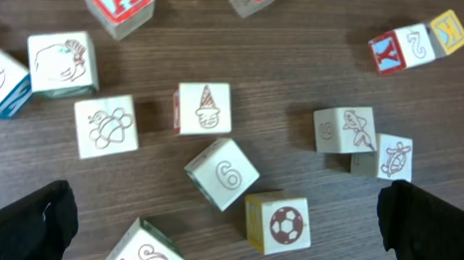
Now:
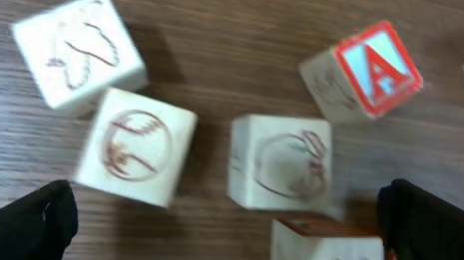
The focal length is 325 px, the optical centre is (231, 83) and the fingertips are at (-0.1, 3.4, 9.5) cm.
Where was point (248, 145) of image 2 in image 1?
[29, 55]
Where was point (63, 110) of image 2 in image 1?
out of view
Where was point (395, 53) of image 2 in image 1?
out of view
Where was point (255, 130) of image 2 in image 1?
[32, 46]
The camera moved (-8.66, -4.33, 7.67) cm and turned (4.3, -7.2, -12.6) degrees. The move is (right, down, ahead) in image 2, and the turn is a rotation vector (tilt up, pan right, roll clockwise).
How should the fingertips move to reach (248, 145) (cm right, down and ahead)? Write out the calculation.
In image 1: (29, 55)
Lens distortion: small
With the camera's turn undone = (29, 55) rotated by (-4.3, 7.2, 12.6) degrees = (90, 44)
Shift in x = 90 - 248 = -158 px
Pixels from centre = 90 - 231 = -141 px
Depth = (focal length × move right - pixels from centre × move ahead) / shift = (325 × (-8.66) - (-141) × 7.67) / (-158) = (-2814.5 - (-1081.47)) / (-158) = -1733.03 / (-158) = 11.0 cm
Right of the camera = (x - centre x) × depth / focal length = (248 - 231) × 11.0 / 325 = 0.6 cm
Down from the camera = (y - centre y) × depth / focal length = (145 - 83) × 11.0 / 325 = 2.1 cm
From the fingertips = (right, down, depth) - fingertips = (0.6, 2.1, 11.0) - (-0.1, 3.4, 9.5) = (0.7, -1.3, 1.5) cm
Between the fingers? no
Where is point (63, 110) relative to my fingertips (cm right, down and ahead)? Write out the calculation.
In image 1: out of view, so can't triangulate
Depth ≈ 10.3 cm
Right of the camera = (x - centre x) × depth / focal length = (63 - 231) × 10.3 / 325 = -5.3 cm
Down from the camera = (y - centre y) × depth / focal length = (110 - 83) × 10.3 / 325 = 0.9 cm
From the fingertips = (right, down, depth) - fingertips = (-5.3, 0.9, 10.3) - (-0.1, 3.4, 9.5) = (-5.2, -2.5, 0.8) cm
Between the fingers? no
